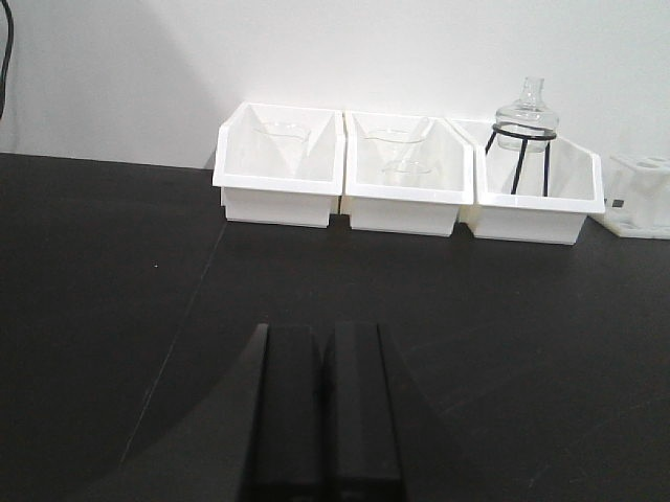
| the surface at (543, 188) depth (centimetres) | 71.8 |
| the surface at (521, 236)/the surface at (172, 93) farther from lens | surface at (172, 93) |
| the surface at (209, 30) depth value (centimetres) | 74.7 |
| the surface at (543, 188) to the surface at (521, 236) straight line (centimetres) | 10.6 |
